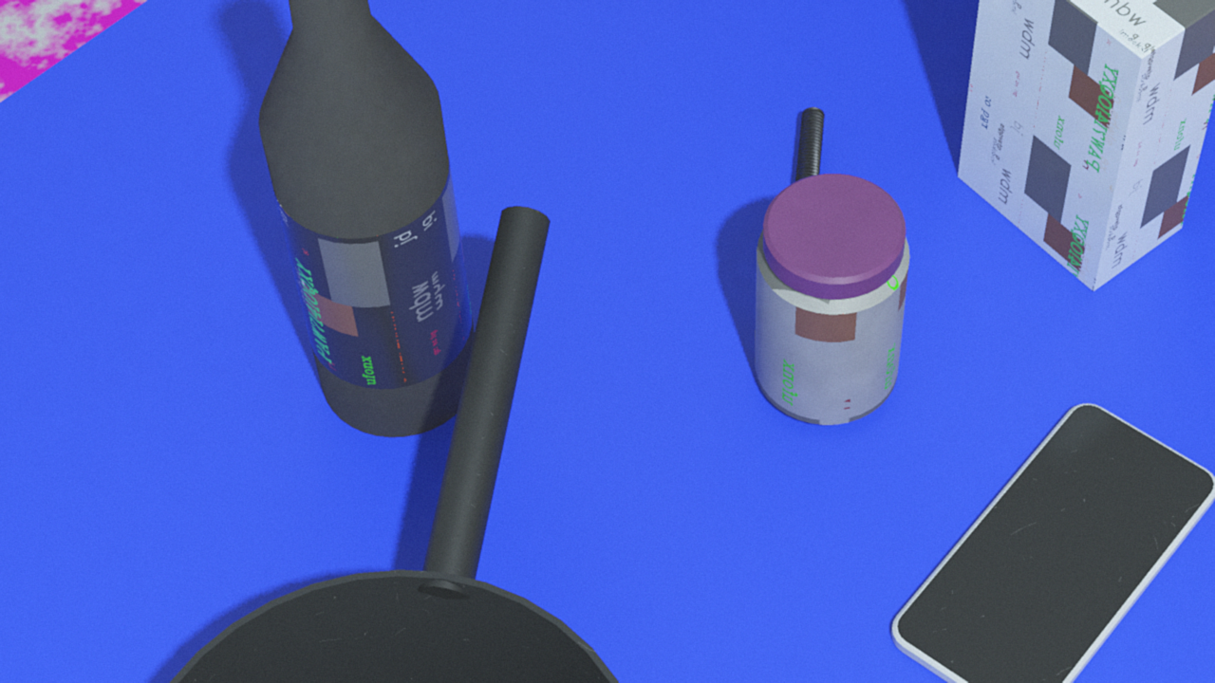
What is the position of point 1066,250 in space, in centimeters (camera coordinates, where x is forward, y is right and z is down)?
(113.9, 22.2, -4.4)

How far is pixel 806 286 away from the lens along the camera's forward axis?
3.337 feet

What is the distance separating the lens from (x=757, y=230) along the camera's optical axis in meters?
1.17

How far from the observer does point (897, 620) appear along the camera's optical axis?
3.377 ft

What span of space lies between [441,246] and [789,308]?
154mm

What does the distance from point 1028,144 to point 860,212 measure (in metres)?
0.13

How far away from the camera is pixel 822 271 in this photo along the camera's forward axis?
39.88 inches

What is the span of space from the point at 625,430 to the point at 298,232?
195 millimetres

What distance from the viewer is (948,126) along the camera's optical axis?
47.46 inches

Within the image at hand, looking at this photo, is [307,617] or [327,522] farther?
[327,522]

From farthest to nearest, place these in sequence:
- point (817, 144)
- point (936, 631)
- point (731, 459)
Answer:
point (817, 144) → point (731, 459) → point (936, 631)

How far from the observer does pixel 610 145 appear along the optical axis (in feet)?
3.96

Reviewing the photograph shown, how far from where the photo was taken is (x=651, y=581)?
3.461 feet

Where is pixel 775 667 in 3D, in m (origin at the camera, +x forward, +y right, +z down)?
(1.027, 0.073, 0.142)

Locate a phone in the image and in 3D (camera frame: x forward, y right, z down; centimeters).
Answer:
(1056, 556), at (104.5, 19.9, 9.5)

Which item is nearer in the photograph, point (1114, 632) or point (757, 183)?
point (1114, 632)

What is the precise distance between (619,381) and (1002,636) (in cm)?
22.1

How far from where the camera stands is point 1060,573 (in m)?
1.04
